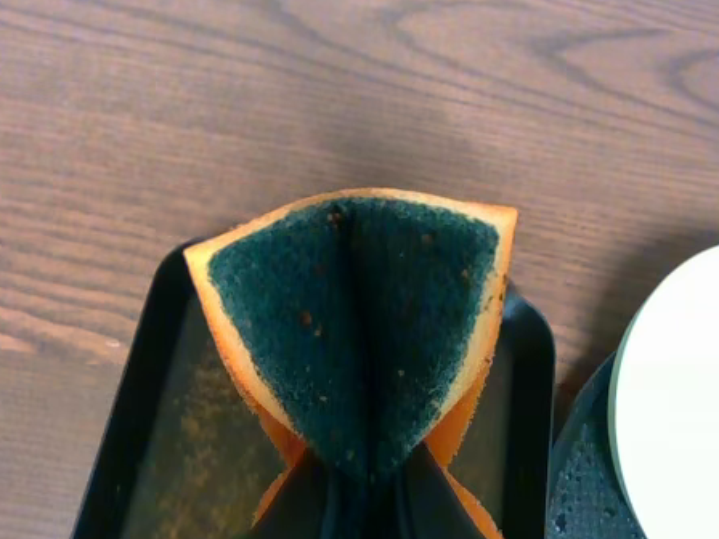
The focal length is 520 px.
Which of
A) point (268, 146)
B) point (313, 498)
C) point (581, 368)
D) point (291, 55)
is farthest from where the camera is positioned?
point (291, 55)

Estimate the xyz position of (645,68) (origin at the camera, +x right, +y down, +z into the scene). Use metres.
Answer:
(0.198, -0.139, 0.355)

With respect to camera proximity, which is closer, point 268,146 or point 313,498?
point 313,498

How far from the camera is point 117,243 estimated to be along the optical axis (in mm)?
279

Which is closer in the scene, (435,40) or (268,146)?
(268,146)

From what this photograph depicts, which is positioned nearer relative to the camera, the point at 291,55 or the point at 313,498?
the point at 313,498

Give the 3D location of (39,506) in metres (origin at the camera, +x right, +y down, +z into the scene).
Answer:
(-0.144, 0.107, 0.234)

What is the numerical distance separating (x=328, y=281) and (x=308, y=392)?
1.8cm

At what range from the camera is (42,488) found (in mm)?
236

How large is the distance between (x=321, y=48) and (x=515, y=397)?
0.242 metres

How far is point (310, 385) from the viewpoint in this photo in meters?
0.079

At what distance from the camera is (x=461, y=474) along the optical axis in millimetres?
253

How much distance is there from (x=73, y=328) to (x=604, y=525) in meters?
0.280

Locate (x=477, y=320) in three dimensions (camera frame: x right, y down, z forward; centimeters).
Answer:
(1.9, 0.8, 8.3)

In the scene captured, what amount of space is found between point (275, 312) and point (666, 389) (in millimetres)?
244

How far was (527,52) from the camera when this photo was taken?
35.0cm

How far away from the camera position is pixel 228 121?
0.311 meters

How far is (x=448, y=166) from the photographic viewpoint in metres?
0.314

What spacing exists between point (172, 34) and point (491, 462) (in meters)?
0.314

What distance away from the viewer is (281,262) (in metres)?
0.084

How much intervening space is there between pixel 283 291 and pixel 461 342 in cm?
2.9

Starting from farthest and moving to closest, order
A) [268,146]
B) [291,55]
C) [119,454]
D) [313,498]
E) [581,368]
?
[291,55] → [268,146] → [581,368] → [119,454] → [313,498]

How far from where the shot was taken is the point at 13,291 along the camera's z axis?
26.5 cm
